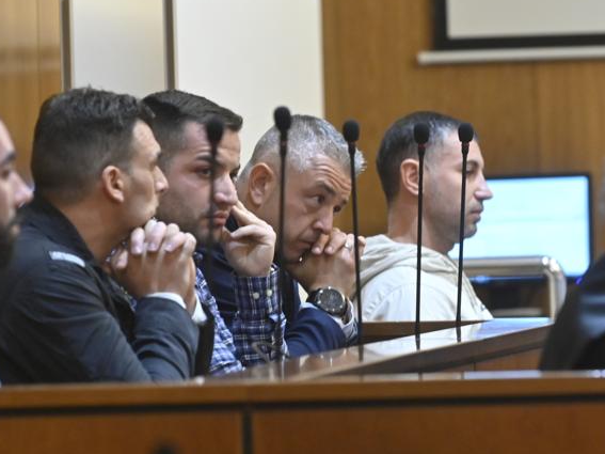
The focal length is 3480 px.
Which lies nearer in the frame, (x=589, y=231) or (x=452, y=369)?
(x=452, y=369)

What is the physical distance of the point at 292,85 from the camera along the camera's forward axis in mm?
13120

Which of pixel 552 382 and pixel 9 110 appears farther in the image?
pixel 9 110

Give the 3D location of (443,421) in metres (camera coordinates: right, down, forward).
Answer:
(0.17, 0.24, 4.24)

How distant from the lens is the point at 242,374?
4.79 metres

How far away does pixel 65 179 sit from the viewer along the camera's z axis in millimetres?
6622

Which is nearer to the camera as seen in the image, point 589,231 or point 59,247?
point 59,247

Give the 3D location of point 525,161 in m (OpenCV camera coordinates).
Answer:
(0.98, -0.29, 15.36)

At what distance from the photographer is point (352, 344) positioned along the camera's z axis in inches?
312

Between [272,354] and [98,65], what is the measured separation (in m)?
4.02

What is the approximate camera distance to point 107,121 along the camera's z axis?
664 centimetres

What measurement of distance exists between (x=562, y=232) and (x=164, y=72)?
274 cm

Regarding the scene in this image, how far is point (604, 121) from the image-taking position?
15235mm

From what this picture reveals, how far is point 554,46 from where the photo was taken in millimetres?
15175

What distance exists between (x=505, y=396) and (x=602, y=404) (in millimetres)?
119

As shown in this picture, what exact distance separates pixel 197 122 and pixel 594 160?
24.3 feet

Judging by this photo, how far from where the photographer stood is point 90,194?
6.61m

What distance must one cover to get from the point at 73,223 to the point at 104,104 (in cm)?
25

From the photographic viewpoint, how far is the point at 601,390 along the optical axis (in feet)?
13.8

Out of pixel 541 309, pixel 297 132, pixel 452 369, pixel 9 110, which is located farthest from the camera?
pixel 541 309

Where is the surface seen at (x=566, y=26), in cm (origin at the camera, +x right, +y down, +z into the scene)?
(115, -87, 1517)

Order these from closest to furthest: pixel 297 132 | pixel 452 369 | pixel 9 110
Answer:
pixel 452 369 → pixel 297 132 → pixel 9 110

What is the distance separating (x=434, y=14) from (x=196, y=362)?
8.71 meters
